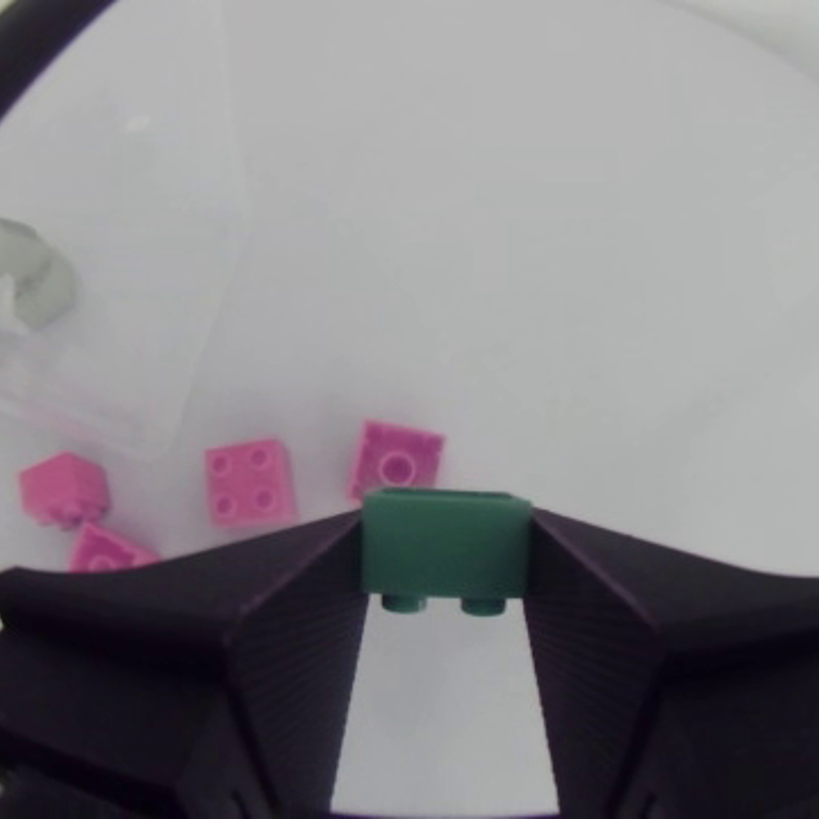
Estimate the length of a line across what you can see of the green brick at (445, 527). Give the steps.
True size ≈ 1.9 cm
Edges: (444, 596), (447, 491)
Size in pixels = √((447 - 444)² + (596 - 491)²) = 105 px
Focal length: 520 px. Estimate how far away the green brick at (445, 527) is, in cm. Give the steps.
Depth = focal length · true size / size in pixels = 520 · 1.9 / 105 = 9.4 cm
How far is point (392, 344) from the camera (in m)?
0.227
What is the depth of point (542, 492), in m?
0.208
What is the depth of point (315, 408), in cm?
21.4
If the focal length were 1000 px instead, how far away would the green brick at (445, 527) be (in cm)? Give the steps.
Depth = focal length · true size / size in pixels = 1000 · 1.9 / 105 = 18.1 cm
